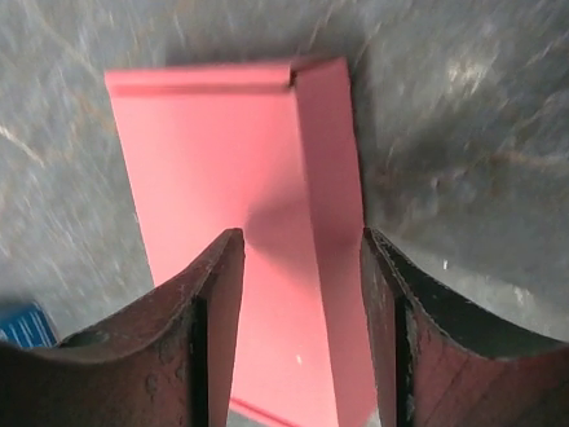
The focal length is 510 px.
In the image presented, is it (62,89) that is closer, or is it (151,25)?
(151,25)

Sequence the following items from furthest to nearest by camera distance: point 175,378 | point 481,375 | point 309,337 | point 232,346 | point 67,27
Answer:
point 67,27 → point 309,337 → point 232,346 → point 175,378 → point 481,375

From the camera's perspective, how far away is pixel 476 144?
130 mm

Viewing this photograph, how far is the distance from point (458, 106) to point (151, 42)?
119 mm

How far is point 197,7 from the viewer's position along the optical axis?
0.559 ft

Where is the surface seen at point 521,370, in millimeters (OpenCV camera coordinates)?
(20, 13, 43)

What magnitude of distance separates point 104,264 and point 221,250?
0.166 metres

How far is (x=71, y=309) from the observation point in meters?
0.317

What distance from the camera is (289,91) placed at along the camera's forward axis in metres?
0.126

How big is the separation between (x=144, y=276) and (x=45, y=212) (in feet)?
0.274

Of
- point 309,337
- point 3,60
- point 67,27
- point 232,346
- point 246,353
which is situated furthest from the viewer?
point 3,60

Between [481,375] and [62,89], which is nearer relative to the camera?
[481,375]

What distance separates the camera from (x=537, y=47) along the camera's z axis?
11.3cm

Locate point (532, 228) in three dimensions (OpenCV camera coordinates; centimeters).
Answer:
(6.5, 0.4, 12.9)

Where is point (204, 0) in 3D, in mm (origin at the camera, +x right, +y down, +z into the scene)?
(-27, -72, 167)

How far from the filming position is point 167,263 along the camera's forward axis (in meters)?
0.187

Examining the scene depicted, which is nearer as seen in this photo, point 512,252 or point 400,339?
point 400,339

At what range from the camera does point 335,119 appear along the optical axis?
140mm

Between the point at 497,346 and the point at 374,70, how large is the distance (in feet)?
0.300

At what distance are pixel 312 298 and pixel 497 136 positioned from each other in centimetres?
6.8

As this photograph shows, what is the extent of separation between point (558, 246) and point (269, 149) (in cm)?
7.9

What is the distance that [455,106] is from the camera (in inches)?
5.09

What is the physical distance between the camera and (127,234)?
248 millimetres
